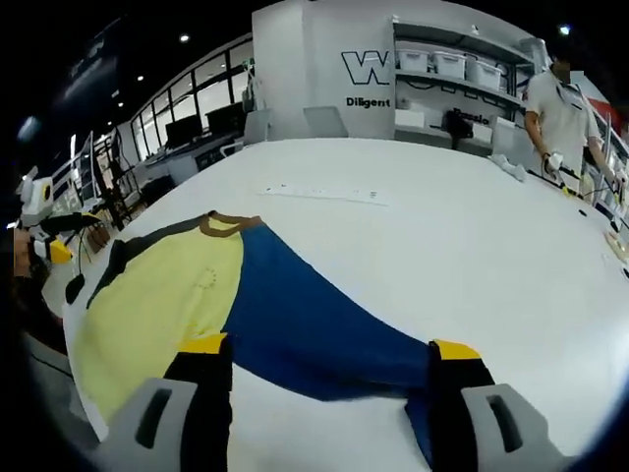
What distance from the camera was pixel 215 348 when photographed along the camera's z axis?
0.082 m

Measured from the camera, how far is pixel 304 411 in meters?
0.132

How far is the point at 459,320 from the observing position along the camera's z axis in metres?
0.183

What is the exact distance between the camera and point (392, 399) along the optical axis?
0.133 m

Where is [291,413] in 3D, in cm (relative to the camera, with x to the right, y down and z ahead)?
(-2.7, 14.3, 13.1)

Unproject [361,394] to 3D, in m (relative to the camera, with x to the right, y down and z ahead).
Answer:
(0.032, 0.127, 0.140)

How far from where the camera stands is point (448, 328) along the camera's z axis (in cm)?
17.8

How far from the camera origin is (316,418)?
0.127m

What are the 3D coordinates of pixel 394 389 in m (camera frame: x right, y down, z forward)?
(0.061, 0.125, 0.139)

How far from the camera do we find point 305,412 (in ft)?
0.432

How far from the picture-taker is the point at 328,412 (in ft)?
0.428

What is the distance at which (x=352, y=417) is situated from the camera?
12.5cm
